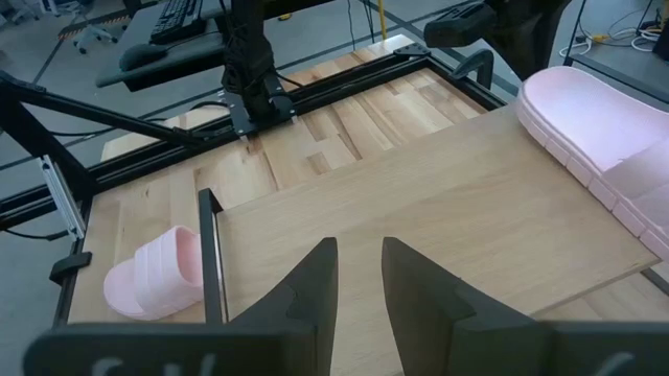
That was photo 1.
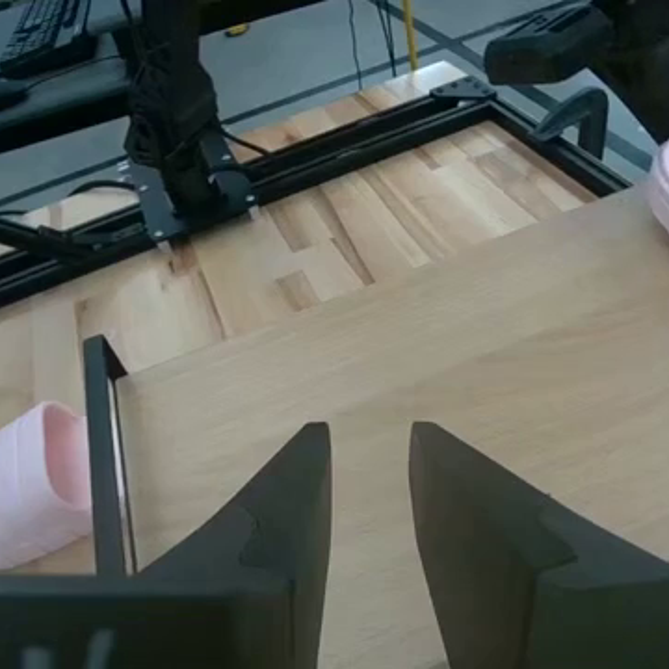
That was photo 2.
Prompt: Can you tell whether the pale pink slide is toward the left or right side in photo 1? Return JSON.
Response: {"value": "left"}

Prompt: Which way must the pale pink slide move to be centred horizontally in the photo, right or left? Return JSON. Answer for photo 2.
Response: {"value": "right"}

